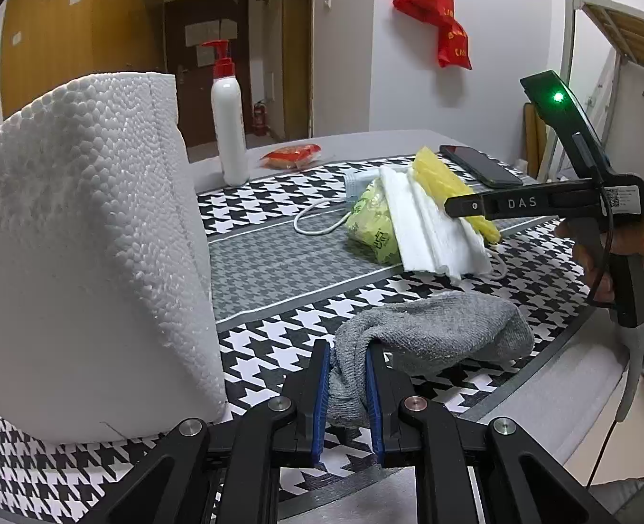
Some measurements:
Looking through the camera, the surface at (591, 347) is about 0.15 m away.
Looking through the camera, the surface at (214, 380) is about 0.13 m away.
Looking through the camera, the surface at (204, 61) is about 2.77 m away.
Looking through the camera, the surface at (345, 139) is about 0.53 m away.
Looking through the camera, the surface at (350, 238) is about 0.27 m away.
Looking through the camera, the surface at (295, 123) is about 2.62 m away.
